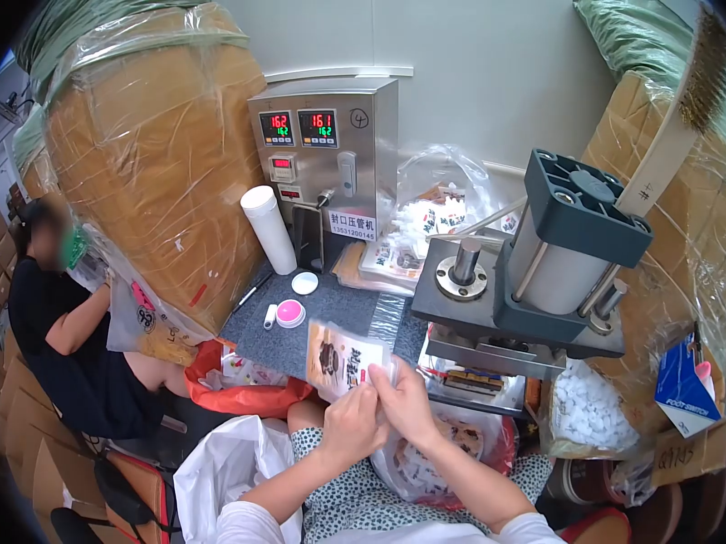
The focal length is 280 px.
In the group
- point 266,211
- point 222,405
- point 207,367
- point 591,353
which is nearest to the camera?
point 591,353

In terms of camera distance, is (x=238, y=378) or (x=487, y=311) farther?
(x=238, y=378)

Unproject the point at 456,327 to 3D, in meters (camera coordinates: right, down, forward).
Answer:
(0.086, 0.051, 0.244)

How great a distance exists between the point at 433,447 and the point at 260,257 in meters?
0.577

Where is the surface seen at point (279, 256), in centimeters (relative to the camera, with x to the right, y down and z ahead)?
(-18.5, -3.4, 60.0)

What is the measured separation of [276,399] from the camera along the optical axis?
0.582 m

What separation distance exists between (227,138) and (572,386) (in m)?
0.737

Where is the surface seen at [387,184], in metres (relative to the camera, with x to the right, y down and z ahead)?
(0.058, -0.214, 0.661)

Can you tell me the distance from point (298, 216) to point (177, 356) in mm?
432

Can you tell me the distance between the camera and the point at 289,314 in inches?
21.42

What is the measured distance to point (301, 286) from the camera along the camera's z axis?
1.965 ft

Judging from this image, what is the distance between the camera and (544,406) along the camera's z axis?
0.334 meters

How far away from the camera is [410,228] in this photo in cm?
61.8

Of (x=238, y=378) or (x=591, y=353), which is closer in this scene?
(x=591, y=353)

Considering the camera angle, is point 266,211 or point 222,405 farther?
point 222,405

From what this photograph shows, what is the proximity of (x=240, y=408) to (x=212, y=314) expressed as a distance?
264mm

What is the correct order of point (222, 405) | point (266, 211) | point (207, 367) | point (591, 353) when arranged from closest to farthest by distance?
point (591, 353), point (266, 211), point (222, 405), point (207, 367)

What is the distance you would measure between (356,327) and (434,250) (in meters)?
0.288

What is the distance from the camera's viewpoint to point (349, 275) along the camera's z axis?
0.608 meters

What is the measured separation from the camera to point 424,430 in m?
0.267

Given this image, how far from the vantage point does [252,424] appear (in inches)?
19.49

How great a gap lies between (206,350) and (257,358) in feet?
1.014

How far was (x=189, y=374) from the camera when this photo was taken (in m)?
0.591
